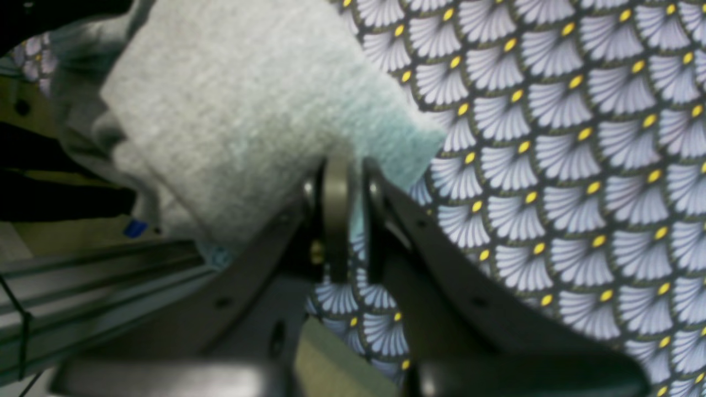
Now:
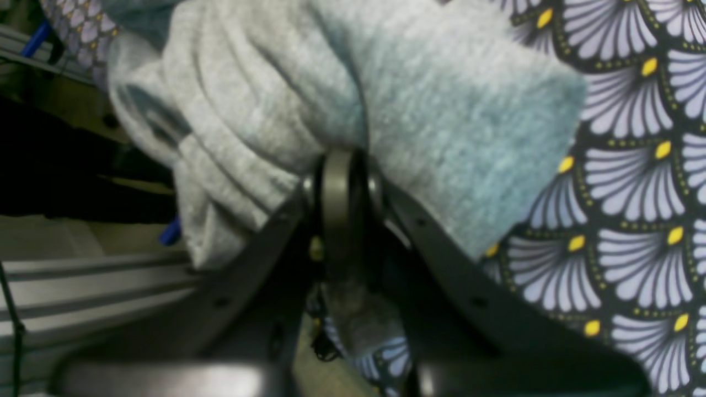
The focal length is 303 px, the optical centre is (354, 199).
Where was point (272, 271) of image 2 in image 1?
on the gripper
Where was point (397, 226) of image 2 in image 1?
on the gripper
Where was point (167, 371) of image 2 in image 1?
on the gripper
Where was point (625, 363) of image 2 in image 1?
on the gripper
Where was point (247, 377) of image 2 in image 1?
on the gripper
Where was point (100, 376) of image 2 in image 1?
on the gripper
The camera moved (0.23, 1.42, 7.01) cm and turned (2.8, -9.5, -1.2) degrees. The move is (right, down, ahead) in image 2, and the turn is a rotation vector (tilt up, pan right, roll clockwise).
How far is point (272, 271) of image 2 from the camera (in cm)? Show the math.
Same point in image 1: it moves with the camera, so can't triangulate
Depth ≈ 6.8 cm
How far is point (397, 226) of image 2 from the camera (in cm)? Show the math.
Same point in image 1: it moves with the camera, so can't triangulate
Depth ≈ 8.6 cm
